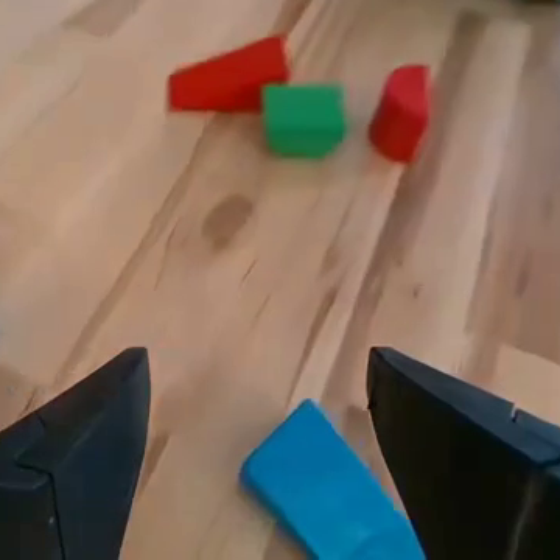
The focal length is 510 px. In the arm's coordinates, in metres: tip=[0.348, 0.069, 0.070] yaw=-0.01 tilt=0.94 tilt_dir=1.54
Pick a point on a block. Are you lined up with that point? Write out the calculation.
Block: at (322, 476)
Going straight down, the gripper lands at: (239, 461)
Gap right in the picture ≈ 0.025 m
Gap up in the picture ≈ -0.009 m
Picture right, in the arm's axes = (cos(yaw), sin(yaw)) = (cos(-0.01), sin(-0.01)) = (1.000, -0.010)
Picture up, in the arm's axes = (-sin(yaw), cos(yaw)) = (0.010, 1.000)
Move = gap right × picture right + gap up × picture up = 0.025 × (1.000, -0.010) + (-0.009) × (0.010, 1.000) = (0.025, -0.009) m
New position = tip + move = (0.348, 0.069) + (0.025, -0.009) = (0.373, 0.060) m
Distance to move = √(0.025² + (-0.009)²) = 0.027 m
Lined up (within 0.02 m)? 0.027 ≥ 0.02, so no
